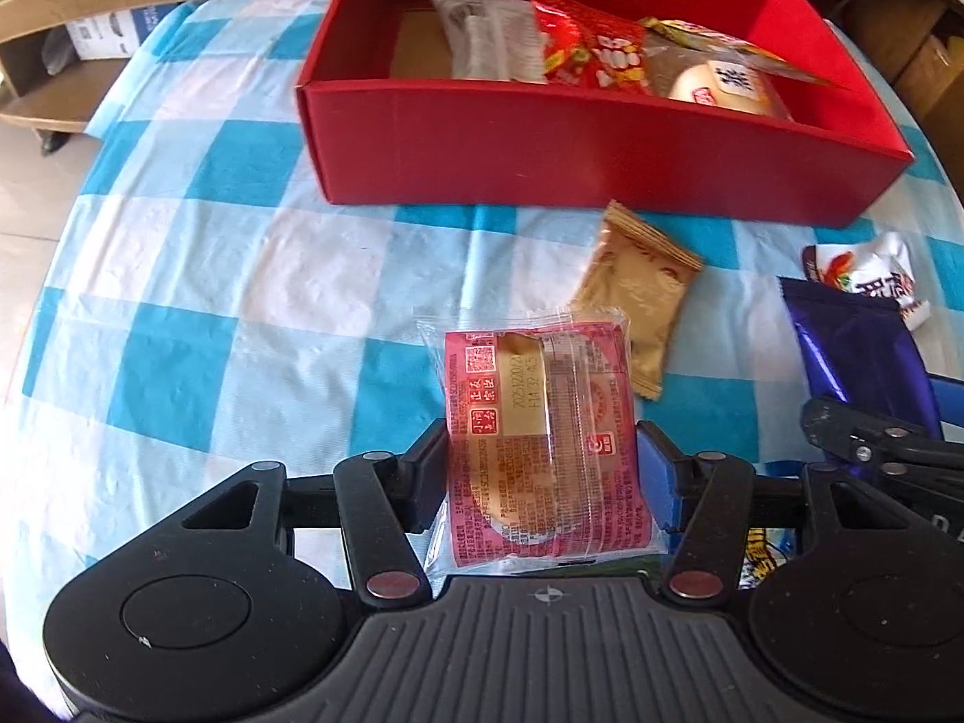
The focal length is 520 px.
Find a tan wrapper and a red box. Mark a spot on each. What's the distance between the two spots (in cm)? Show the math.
Tan wrapper: pixel (638, 271), depth ~ 21.7 cm
Red box: pixel (406, 141), depth ~ 18.6 cm
Difference across the image ~ 10.5 cm
Depth difference = 21.7 - 18.6 = 3.1 cm
Total distance = sqrt(difference across the image**2 + depth difference**2) = sqrt(10.5**2 + 3.1**2) = 10.9 cm
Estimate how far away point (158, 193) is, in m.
0.20
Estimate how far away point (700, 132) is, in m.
0.19
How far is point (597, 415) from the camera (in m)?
0.15
